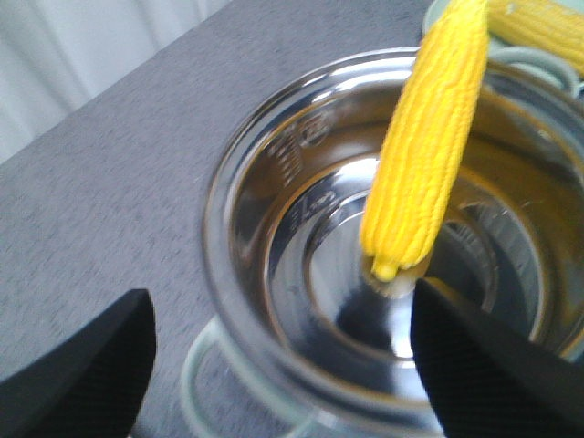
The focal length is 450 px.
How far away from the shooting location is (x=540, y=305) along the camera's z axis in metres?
0.27

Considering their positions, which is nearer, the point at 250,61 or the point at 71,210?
the point at 71,210

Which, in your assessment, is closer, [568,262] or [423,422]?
[423,422]

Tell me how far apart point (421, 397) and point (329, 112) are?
0.639 feet

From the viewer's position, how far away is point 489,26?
46.4 cm

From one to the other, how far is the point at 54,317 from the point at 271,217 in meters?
0.22

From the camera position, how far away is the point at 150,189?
0.45 metres

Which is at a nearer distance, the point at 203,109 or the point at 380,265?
the point at 380,265

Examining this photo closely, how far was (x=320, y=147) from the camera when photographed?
33.8 cm

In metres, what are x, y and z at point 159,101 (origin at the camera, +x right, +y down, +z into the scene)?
(-0.138, -0.117, 0.523)

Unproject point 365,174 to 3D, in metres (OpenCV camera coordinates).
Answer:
(0.069, -0.022, 0.356)

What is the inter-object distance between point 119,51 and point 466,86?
0.42 meters

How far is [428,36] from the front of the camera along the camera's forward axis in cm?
27.3

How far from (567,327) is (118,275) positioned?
13.38 inches

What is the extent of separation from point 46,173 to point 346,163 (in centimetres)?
33.1

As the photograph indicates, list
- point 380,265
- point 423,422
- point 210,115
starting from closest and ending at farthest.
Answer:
1. point 423,422
2. point 380,265
3. point 210,115

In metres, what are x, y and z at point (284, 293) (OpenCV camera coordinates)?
(0.004, 0.065, 0.320)

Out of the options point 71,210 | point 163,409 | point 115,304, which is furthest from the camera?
point 71,210

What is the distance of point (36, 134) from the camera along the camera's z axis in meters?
0.52

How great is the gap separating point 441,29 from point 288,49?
0.29 m

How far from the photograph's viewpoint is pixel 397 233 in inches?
11.03

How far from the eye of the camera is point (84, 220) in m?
0.45

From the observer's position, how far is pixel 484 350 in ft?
0.27
